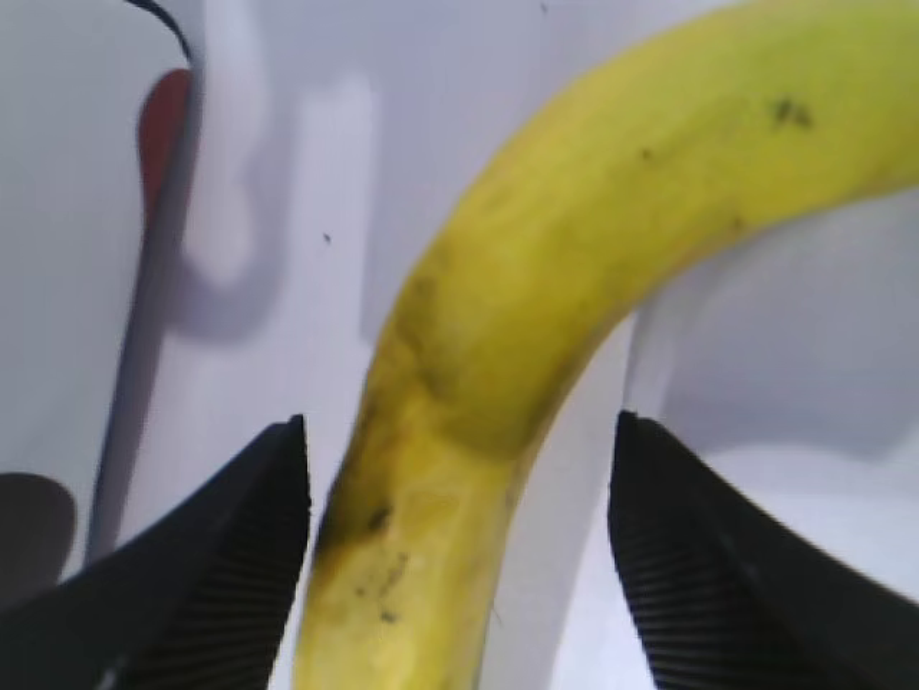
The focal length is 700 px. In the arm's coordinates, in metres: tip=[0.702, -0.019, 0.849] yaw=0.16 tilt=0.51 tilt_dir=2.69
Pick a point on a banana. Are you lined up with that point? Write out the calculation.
Banana: at (764, 114)
Going straight down, the gripper lands at: (455, 466)
Error right in the image ≈ 0.045 m
Error up in the image ≈ 0.055 m
Image right, in the arm's axes = (cos(yaw), sin(yaw)) = (cos(0.16), sin(0.16)) = (0.987, 0.159)
Image up, in the arm's axes = (-sin(yaw), cos(yaw)) = (-0.159, 0.987)
Move = error right × image right + error up × image up = 0.045 × (0.987, 0.159) + 0.055 × (-0.159, 0.987) = (0.036, 0.061) m
New position = tip + move = (0.702, -0.019) + (0.036, 0.061) = (0.738, 0.042) m
Distance to move = √(0.036² + 0.061²) = 0.071 m
Lined up (within 0.02 m)? 0.071 ≥ 0.02, so no
